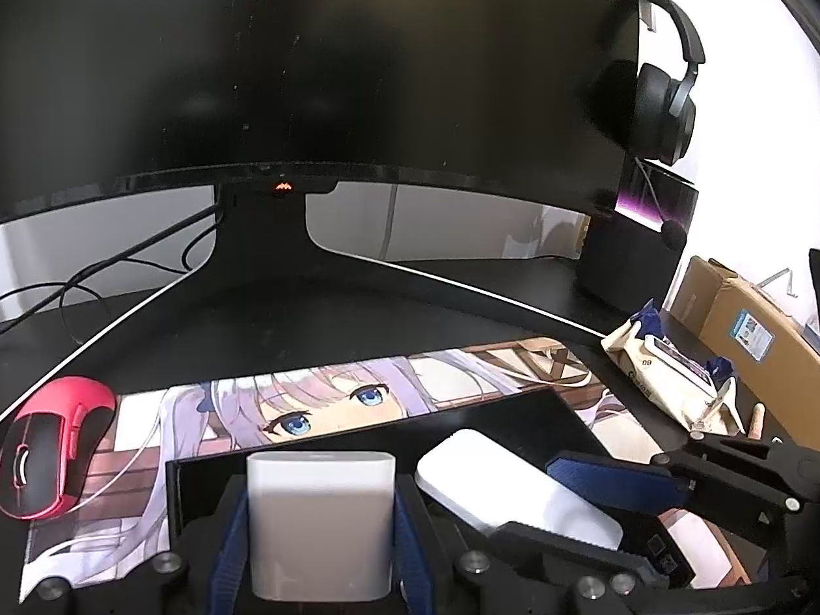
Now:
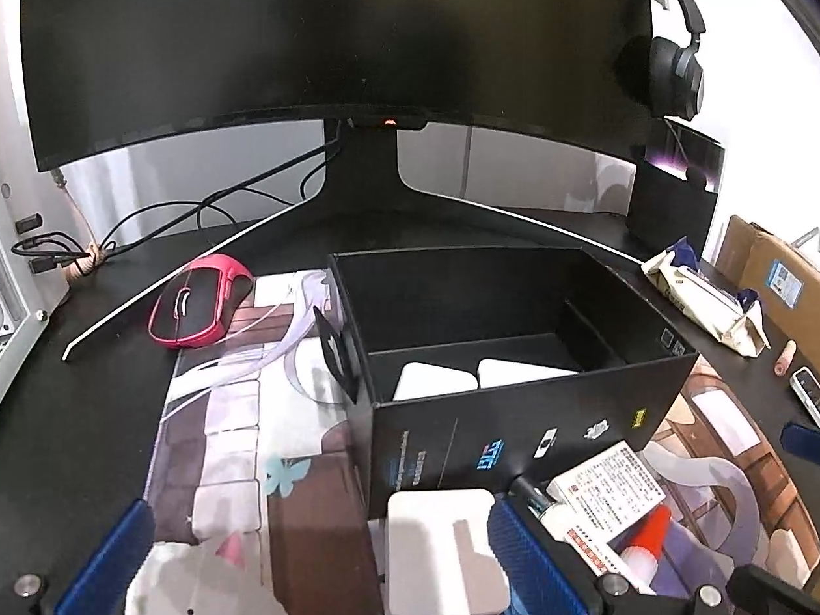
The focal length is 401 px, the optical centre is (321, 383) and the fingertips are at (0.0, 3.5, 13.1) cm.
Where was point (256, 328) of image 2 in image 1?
[114, 490]
